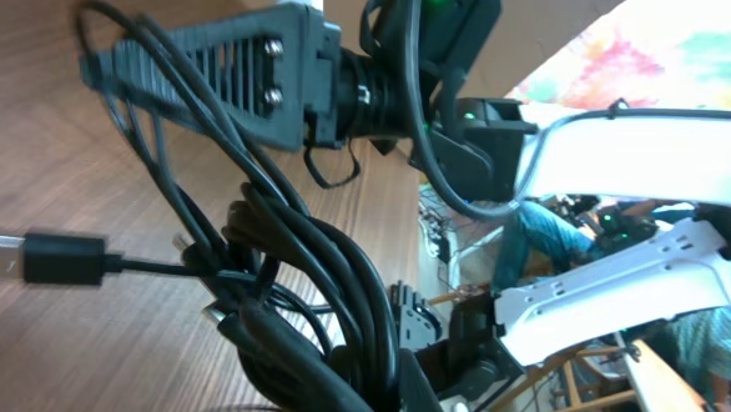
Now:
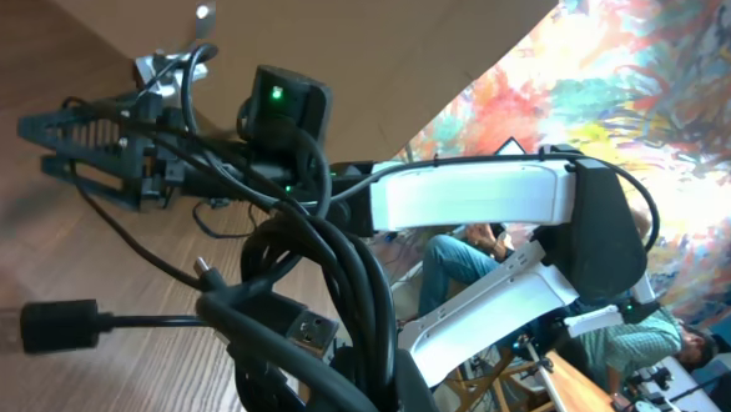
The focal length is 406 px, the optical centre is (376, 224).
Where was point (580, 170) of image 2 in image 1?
out of view
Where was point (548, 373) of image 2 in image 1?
[633, 362]
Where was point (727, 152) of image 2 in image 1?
out of view
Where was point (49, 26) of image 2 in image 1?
out of view
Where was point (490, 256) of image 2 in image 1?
[580, 229]
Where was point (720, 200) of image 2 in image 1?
out of view
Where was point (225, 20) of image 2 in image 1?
out of view
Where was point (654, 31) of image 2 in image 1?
out of view
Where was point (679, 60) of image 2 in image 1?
out of view
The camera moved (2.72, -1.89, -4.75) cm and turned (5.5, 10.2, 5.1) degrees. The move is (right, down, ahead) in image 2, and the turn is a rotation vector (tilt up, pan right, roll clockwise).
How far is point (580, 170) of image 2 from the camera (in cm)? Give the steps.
Same point in image 1: out of view, so can't triangulate
Estimated depth ≈ 33.8 cm
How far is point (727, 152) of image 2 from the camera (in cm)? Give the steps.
Same point in image 1: out of view, so can't triangulate
Estimated depth ≈ 241.1 cm
